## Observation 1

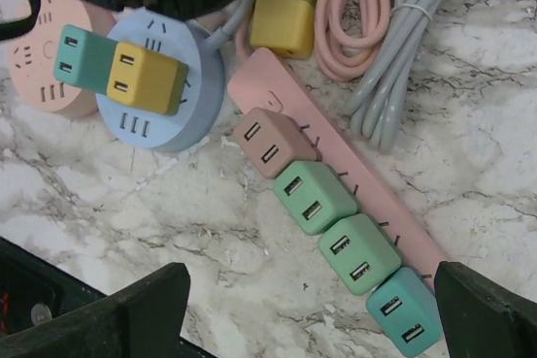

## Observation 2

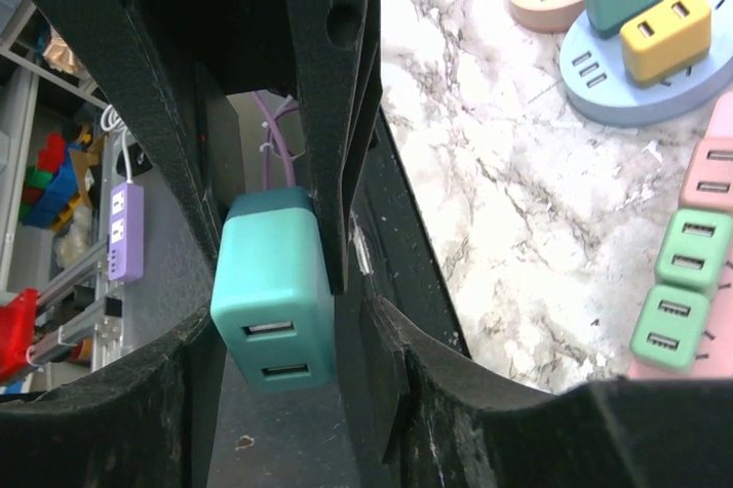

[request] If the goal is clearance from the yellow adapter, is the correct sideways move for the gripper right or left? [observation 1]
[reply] right
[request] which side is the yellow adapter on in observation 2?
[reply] right
